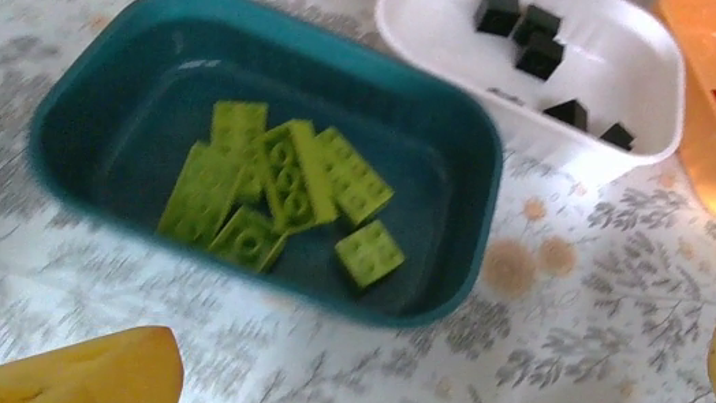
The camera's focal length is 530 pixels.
Q: Suppose two grippers wait at opposite side edges of the image. Which one, right or left, has the shorter reach to the green brick at pixel (208, 181)?
(A) right (B) left
A: B
Q: After rotating the picture half a turn, is the green brick at pixel (208, 181) on the right or left of the lime-green lego at pixel (361, 190)?
(A) right (B) left
A: A
